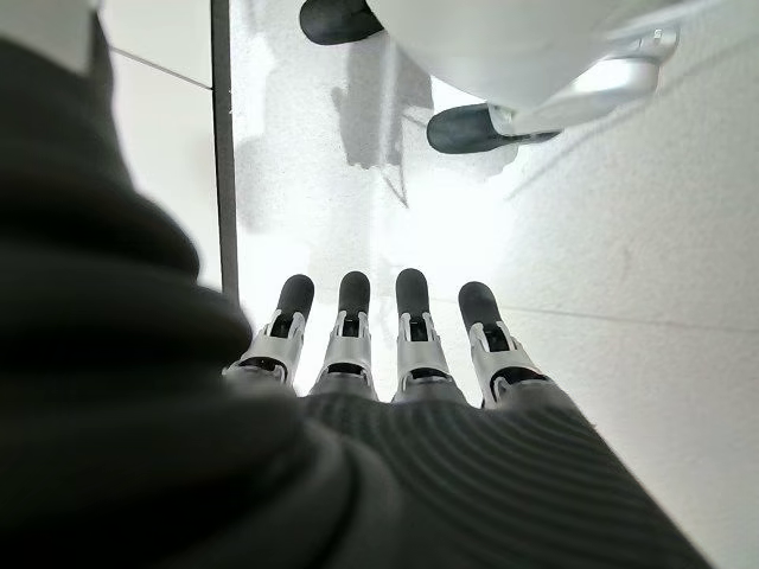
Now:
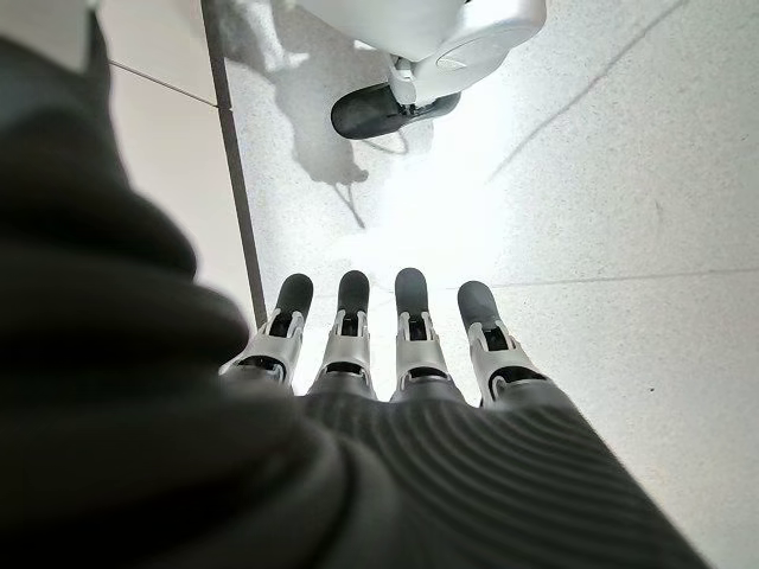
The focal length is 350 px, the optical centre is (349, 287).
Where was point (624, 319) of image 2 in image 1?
[576, 354]
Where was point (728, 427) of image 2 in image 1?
[663, 475]
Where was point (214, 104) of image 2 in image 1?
[207, 87]
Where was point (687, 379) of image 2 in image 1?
[628, 422]
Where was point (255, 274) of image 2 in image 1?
[232, 256]
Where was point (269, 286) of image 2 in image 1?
[245, 269]
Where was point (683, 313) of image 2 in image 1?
[635, 359]
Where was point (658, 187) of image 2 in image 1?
[629, 234]
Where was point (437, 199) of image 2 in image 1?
[415, 211]
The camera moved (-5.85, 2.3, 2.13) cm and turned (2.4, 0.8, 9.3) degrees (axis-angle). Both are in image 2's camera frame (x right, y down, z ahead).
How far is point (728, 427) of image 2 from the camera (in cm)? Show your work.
Match in image 1: (663, 475)
Lens distortion: too large to triangulate
Depth by eye ≈ 59.0 cm
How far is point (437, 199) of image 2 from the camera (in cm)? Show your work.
Match in image 1: (415, 211)
Lens distortion: small
Without the rotation = (415, 211) rotated by (-2.4, -0.8, -9.3) degrees = (398, 217)
Disparity in x = 398 − 437 = -39 px
Pixels from centre = 398 − 349 = 49 px
Depth = (focal length × move right − pixels from centre × move ahead) ÷ disparity = (350 × (-5.85) − 49 × 2.13) ÷ (-39) = (-2047.5 − 104.37) ÷ (-39) = -2151.87 ÷ (-39) = 55.2 cm
